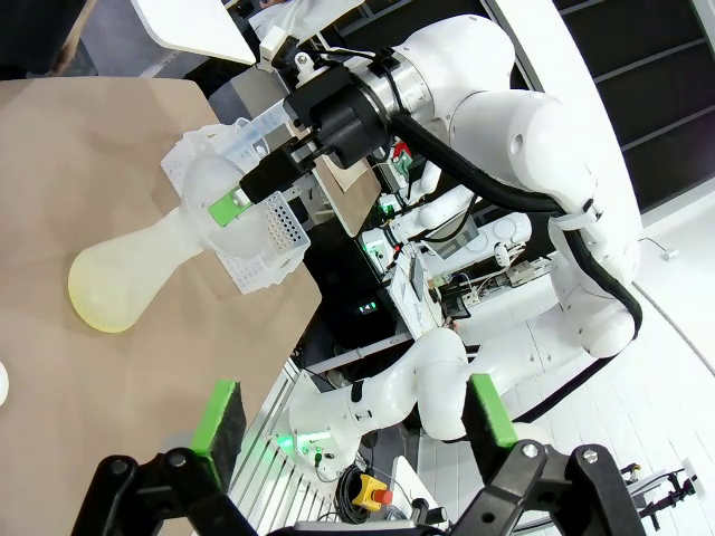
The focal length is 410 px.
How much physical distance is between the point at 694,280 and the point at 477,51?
12.421ft

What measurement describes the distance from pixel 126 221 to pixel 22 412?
30.0 cm

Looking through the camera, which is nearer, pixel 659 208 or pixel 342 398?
pixel 342 398

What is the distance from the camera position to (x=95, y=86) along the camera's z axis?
0.50 metres

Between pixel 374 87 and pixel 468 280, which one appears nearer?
pixel 374 87

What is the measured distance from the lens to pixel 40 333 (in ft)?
1.02

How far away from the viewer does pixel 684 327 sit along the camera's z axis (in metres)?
2.45

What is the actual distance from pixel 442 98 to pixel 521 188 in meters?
0.11

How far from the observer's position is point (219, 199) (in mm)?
334

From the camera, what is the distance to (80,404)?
12.79 inches

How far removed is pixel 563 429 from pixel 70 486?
2.91 metres

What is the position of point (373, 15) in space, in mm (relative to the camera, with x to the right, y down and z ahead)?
(185, -2830, 3782)

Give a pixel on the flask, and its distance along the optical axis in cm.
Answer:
[146,262], 35.4 cm

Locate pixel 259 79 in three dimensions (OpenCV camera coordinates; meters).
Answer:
(-0.991, -1.993, 3.733)

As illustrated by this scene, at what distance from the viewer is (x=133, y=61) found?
6.543 feet

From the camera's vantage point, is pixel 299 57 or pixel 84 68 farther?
pixel 84 68

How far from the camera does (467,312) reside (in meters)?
4.29

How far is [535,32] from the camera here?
337.8 cm
